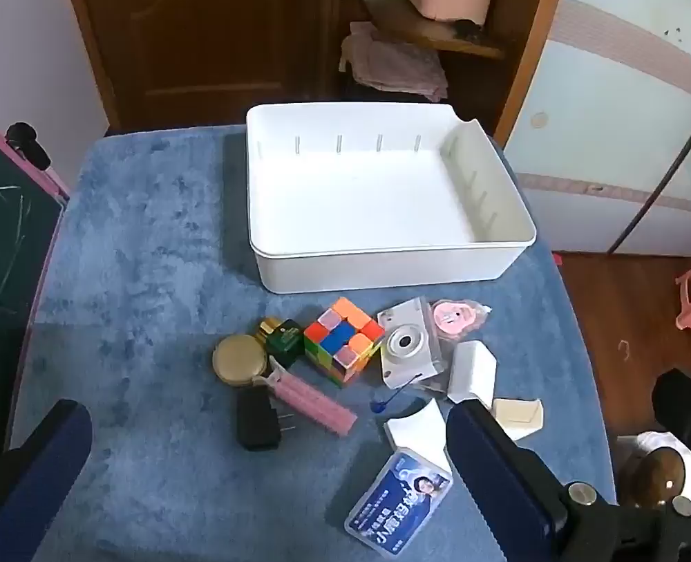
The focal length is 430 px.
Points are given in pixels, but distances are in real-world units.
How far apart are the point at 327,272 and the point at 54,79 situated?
3.904 feet

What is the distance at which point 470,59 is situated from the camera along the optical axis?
973 millimetres

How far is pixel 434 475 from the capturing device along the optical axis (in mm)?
328

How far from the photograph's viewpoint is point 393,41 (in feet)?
3.761

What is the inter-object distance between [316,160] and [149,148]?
24.8 cm

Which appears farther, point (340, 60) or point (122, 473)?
point (340, 60)

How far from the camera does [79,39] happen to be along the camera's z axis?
1.071m

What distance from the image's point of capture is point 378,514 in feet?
1.039

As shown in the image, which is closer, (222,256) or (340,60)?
(222,256)

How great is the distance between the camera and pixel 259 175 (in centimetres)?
54.9

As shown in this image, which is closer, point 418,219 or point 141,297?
point 141,297

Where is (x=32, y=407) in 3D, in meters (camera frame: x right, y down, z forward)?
(-0.323, 0.137, 0.343)

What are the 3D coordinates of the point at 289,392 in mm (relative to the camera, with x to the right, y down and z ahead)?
(-50, 102, 380)

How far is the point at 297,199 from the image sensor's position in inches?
21.05

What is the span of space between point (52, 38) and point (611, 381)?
2.089m

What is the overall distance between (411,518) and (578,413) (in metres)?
0.245

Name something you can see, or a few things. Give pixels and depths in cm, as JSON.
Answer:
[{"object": "empty white tray", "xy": [402, 263], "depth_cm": 43.0}, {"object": "black plug", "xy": [258, 420], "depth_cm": 36.2}, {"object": "blue-covered table", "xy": [153, 346], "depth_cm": 40.4}, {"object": "colour cube", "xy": [343, 341], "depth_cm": 38.1}, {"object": "gold lid", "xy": [240, 360], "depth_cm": 39.6}, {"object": "pink comb", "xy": [312, 405], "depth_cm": 37.7}]

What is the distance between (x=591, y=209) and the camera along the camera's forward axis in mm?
1249
